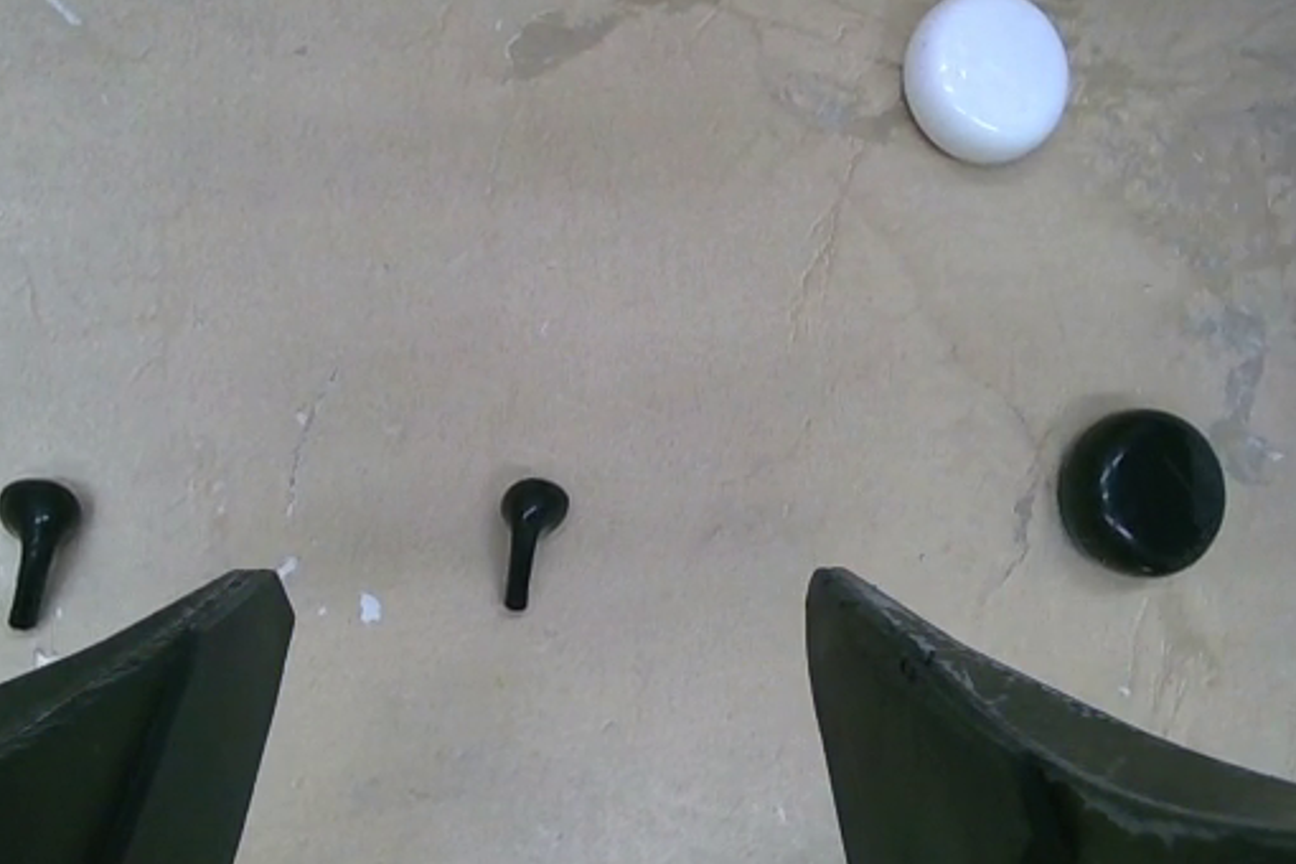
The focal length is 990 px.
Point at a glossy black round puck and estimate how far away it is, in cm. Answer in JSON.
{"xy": [1142, 479], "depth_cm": 27.8}
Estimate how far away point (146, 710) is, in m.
0.101
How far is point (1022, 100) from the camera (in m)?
0.275
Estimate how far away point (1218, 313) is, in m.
0.314
